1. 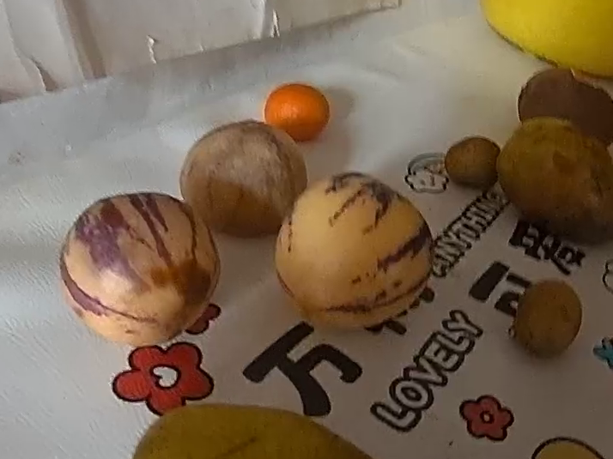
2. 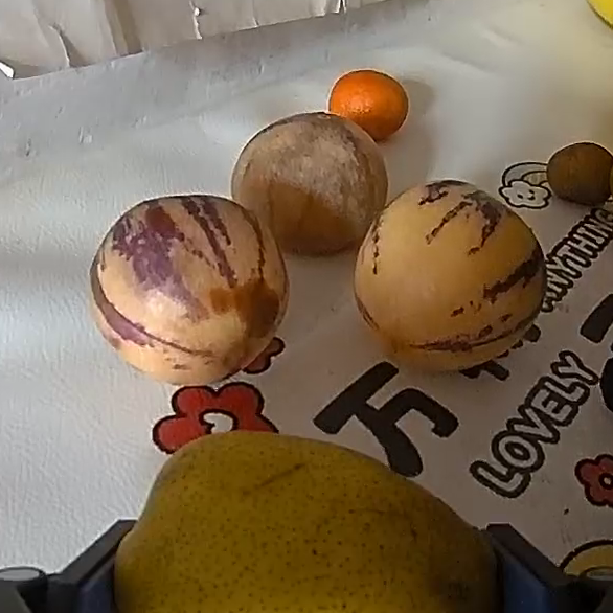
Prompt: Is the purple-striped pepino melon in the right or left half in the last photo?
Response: right

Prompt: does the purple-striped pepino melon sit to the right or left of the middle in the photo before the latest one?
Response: left

